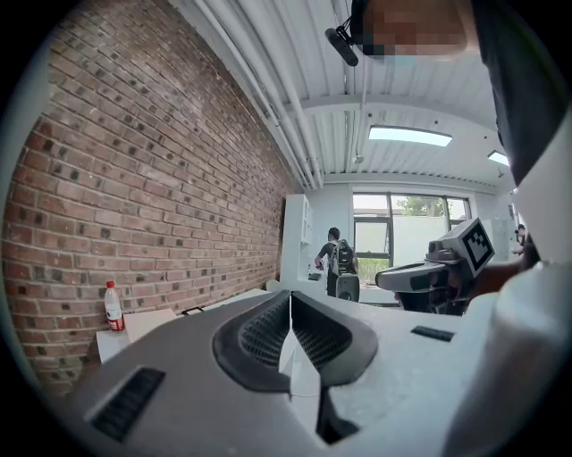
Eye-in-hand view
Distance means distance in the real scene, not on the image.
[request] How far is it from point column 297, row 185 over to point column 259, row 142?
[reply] 1.49 m
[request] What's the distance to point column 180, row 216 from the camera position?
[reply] 0.62 m
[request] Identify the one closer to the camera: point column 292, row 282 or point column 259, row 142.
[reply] point column 259, row 142
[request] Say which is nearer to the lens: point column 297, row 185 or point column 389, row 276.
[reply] point column 389, row 276
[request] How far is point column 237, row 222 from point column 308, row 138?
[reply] 1.44 m
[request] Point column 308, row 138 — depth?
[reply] 1.60 m
